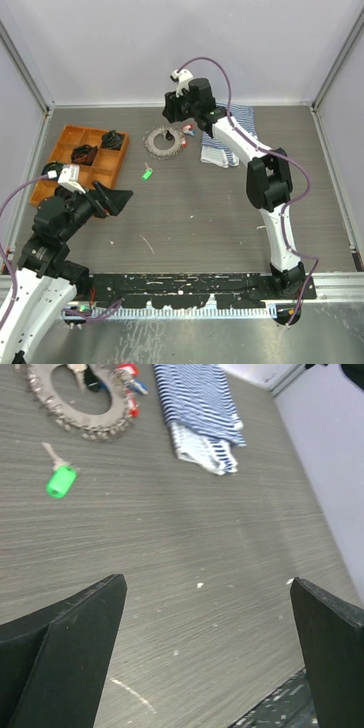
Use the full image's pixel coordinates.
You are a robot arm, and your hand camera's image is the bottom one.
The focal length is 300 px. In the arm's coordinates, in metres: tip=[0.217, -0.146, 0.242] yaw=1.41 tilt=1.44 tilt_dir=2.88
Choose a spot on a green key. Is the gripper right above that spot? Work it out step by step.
Green key: at (61, 481)
Going straight down, the gripper lands at: (69, 650)
Gap right in the image ≈ -0.058 m
Gap up in the image ≈ 0.191 m
Image right, in the arm's axes = (cos(yaw), sin(yaw)) = (cos(1.41), sin(1.41)) = (0.160, 0.987)
Image up, in the arm's axes = (-sin(yaw), cos(yaw)) = (-0.987, 0.160)
Move = gap right × image right + gap up × image up = -0.058 × (0.160, 0.987) + 0.191 × (-0.987, 0.160) = (-0.198, -0.027) m
Goal = tip + move = (0.217, -0.146) + (-0.198, -0.027) = (0.019, -0.173) m
Length of the move = √((-0.198)² + (-0.027)²) = 0.200 m
Lined up (within 0.02 m)? 0.200 ≥ 0.02, so no
